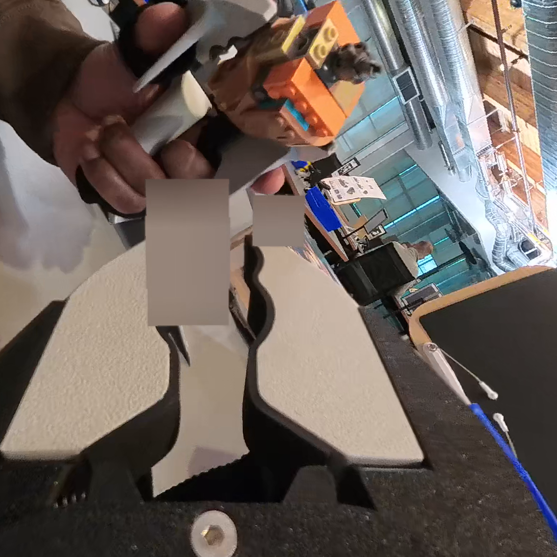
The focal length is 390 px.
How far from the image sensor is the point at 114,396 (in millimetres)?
68

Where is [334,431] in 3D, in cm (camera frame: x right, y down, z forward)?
(0.8, 2.6, 7.1)

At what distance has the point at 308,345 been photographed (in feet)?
0.285

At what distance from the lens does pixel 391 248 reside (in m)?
4.007

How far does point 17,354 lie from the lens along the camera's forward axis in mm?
72

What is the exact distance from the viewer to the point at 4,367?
6.9cm

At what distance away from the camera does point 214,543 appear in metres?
0.053

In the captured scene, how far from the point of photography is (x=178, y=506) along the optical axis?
5.3 cm

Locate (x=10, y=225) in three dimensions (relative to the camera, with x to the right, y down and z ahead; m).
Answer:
(-0.175, -0.035, 0.227)

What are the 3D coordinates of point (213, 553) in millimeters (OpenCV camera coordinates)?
(-9, 35, 51)

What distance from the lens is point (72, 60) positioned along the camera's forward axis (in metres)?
0.222

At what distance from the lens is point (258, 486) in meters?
0.257
